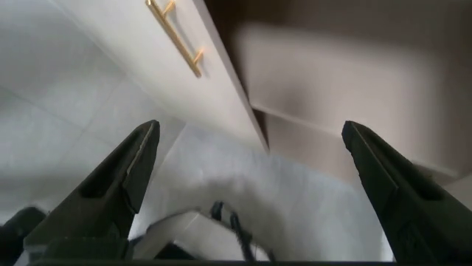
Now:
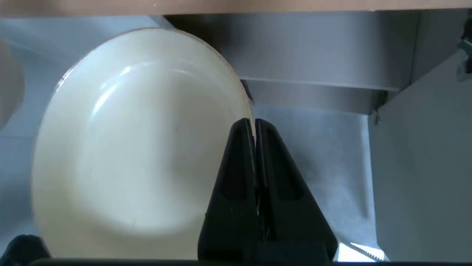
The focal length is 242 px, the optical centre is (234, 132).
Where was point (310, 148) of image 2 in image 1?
[319, 222]
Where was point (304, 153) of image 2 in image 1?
[310, 226]
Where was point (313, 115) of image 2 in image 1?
[331, 186]
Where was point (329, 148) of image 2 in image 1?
[341, 229]
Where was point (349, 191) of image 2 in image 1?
out of view
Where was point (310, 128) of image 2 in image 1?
[325, 199]
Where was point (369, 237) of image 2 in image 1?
out of view
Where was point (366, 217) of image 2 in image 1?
out of view
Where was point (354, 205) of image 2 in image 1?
out of view
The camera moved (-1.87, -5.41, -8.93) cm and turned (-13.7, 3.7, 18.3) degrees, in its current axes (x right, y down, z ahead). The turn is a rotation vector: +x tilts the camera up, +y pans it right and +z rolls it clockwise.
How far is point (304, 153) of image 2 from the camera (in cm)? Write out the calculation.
Match in image 1: (310, 226)
Lens distortion: small
Corrected for the turn = (310, 226) rotated by (13.7, -3.7, -18.3) degrees = (305, 140)
Parallax in y = 140 - 153 = -13 px
Pixels from centre = 140 - 132 = 8 px
Depth = (focal length * move down - pixels from centre * move ahead) / parallax = (242 * (-5.41) - 8 * (-8.93)) / (-13) = (-1309.22 - (-71.44)) / (-13) = -1237.78 / (-13) = 95.2 cm
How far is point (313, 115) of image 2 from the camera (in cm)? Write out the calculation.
Match in image 1: (331, 186)
Lens distortion: small
Corrected for the turn = (331, 186) rotated by (13.7, -3.7, -18.3) degrees = (315, 98)
Parallax in y = 98 - 115 = -17 px
Pixels from centre = 98 - 132 = -34 px
Depth = (focal length * move down - pixels from centre * move ahead) / parallax = (242 * (-5.41) - (-34) * (-8.93)) / (-17) = (-1309.22 - 303.62) / (-17) = -1612.84 / (-17) = 94.9 cm
